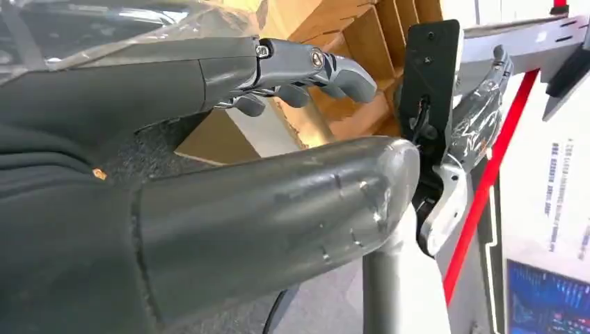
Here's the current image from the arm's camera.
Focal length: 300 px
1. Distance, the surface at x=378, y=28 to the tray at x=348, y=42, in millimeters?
About 47 millimeters, straight-line.
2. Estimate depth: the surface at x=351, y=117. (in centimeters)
Maybe 43.7 centimeters.
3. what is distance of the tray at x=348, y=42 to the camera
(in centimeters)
Close to 38.3 centimeters.
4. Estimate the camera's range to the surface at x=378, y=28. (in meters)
That's 0.346 meters.
